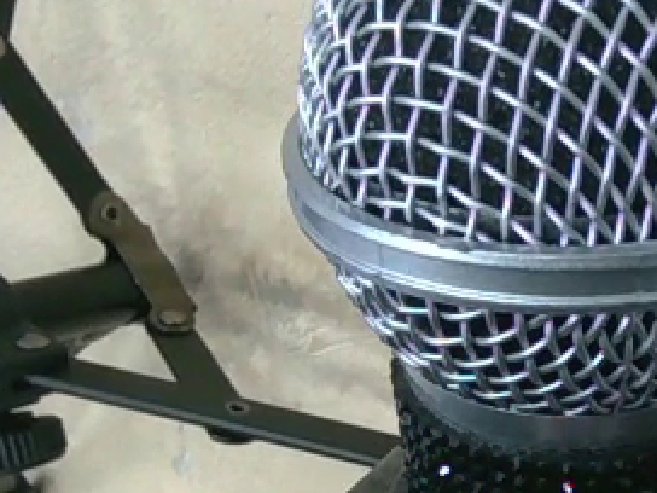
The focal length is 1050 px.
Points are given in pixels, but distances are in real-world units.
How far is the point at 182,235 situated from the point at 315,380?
48 mm

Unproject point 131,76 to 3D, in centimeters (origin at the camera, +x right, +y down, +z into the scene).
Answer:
(-4.3, -3.8, 26.4)

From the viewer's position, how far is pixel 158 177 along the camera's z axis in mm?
265

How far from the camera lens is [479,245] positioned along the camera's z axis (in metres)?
0.079

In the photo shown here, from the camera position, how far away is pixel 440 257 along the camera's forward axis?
0.080 m

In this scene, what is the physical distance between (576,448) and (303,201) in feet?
0.105

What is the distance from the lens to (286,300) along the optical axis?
9.56 inches

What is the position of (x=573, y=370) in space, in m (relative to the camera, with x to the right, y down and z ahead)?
(0.020, 0.010, 0.084)

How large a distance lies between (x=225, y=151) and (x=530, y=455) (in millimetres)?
164

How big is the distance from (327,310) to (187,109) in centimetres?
5.7

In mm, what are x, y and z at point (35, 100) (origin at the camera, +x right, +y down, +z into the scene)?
(-58, -29, 241)

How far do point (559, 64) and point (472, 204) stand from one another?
1.2 cm

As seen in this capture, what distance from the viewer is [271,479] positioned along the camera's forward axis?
0.257m

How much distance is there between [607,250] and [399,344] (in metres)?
0.023

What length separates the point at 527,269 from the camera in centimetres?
7.8

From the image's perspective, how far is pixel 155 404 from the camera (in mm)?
205

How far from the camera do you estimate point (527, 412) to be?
90 millimetres

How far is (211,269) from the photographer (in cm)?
25.8
